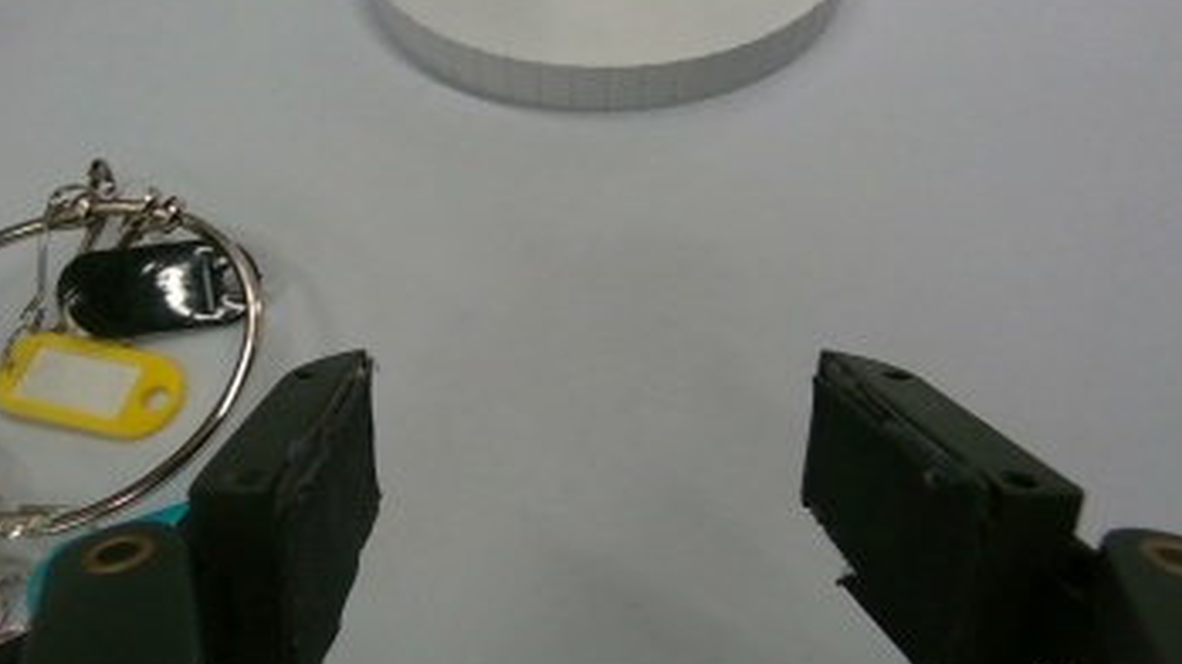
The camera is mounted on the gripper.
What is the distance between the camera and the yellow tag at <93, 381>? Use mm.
That's 178 mm.
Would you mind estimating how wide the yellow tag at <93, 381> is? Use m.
0.02 m
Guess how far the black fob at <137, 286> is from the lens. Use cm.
Maybe 18 cm.
